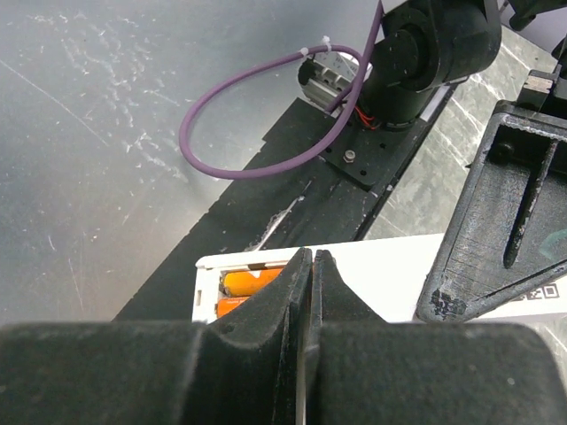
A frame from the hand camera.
Q1. Tell me the distance between point [562, 27] and point [433, 125]. Report lengths in m.
A1. 0.273 m

Q2. Is point [433, 125] set back farther from the camera than point [289, 310]? Return a boolean.
A2. true

Q3. Guess how far point [562, 27] is from the lens. Report lengths in m.
A3. 0.479 m

Q4. Work out how far point [297, 178] is from point [289, 310]. Report lengths in m.
A4. 0.278 m

